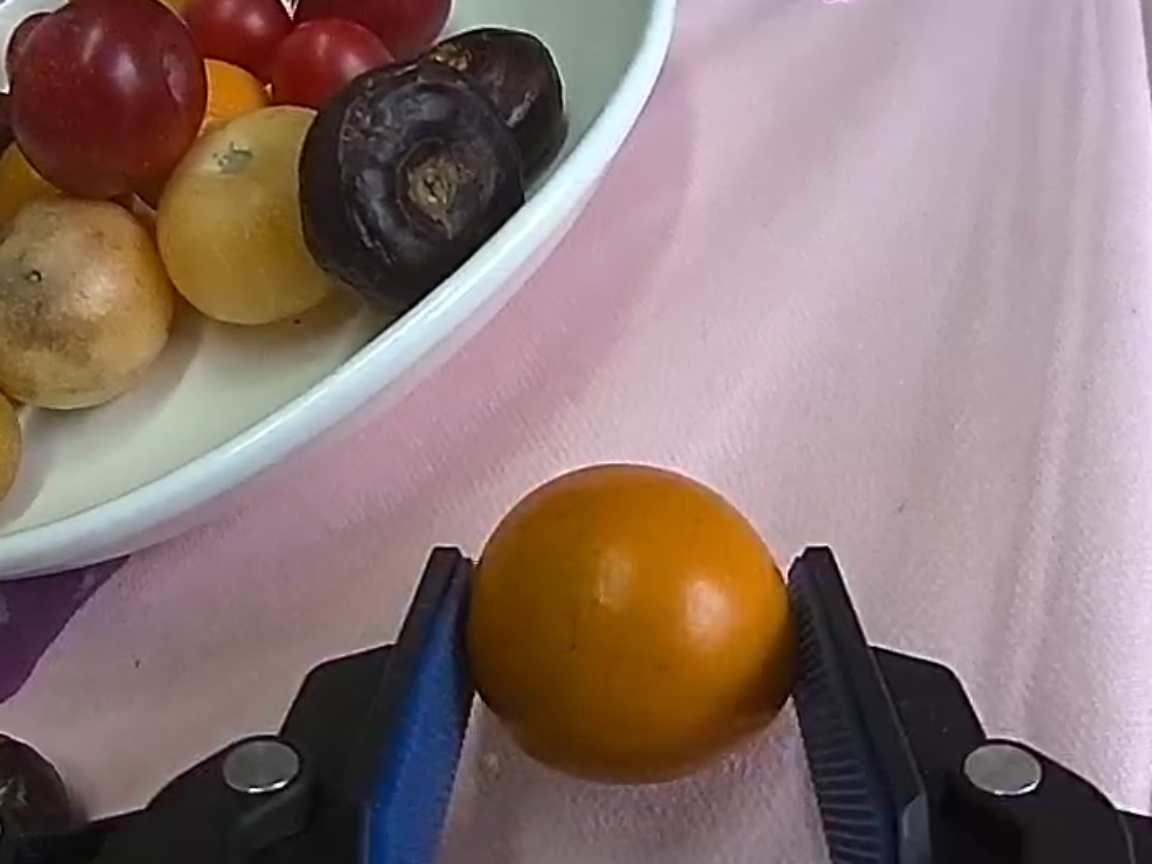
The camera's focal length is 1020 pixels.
Between saying the counter cloth near (1126, 271) is on the photo's right and saying it is on the photo's left, which is accurate, the second or the first? Answer in JSON. -> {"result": "the first"}
Which vertical line of a 3x3 composition grid lies closer to the counter cloth near (1126, 271): right or left? Answer in JSON. -> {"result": "right"}
